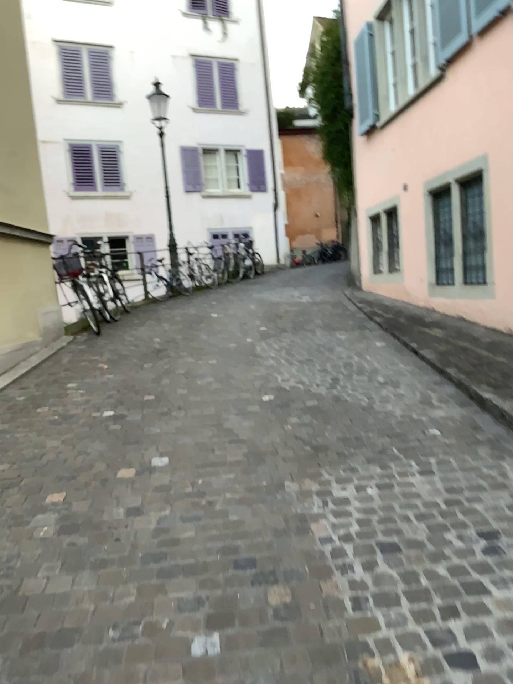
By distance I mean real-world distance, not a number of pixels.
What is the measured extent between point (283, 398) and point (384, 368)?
102 centimetres

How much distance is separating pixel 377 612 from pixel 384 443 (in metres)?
1.44

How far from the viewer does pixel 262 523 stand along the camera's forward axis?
99.1 inches

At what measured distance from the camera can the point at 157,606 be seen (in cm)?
202

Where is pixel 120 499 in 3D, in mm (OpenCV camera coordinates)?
(-657, 803, 2789)

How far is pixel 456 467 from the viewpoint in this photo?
2.92 m

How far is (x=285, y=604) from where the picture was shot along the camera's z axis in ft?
6.55

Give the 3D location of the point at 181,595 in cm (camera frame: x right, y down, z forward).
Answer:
(-27, 94, 207)

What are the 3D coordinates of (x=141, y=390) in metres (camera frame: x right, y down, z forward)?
(-0.91, 0.45, 4.59)

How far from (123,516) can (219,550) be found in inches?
21.8

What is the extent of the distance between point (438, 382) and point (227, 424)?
68.2 inches

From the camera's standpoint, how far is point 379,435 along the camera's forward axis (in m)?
3.42

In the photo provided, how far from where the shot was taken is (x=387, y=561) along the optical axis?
7.19 ft

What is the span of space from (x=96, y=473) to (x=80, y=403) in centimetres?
132

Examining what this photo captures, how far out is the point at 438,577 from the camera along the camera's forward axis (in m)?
2.08

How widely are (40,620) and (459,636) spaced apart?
1401 millimetres

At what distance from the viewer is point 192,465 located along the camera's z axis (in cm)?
316

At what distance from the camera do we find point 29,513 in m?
2.71
